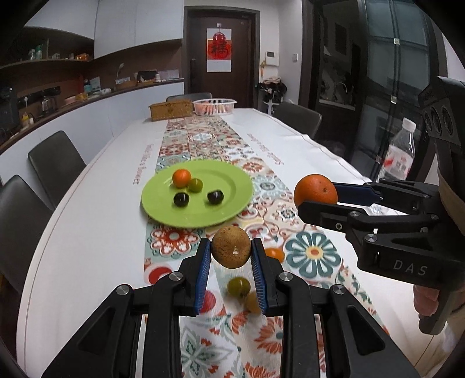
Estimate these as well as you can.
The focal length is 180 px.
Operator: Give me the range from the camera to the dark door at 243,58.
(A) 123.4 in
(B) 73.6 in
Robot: (B) 73.6 in
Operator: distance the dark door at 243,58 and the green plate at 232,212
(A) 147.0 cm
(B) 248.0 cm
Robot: (B) 248.0 cm
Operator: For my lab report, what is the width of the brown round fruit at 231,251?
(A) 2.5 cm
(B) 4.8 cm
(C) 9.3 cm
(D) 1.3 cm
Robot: (A) 2.5 cm
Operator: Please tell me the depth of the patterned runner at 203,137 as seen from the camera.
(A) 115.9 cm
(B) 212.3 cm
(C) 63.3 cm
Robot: (C) 63.3 cm
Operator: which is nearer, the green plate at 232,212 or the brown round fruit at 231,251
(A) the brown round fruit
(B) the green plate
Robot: (A) the brown round fruit
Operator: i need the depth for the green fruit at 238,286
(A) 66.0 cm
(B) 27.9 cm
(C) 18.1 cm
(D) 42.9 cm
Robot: (C) 18.1 cm
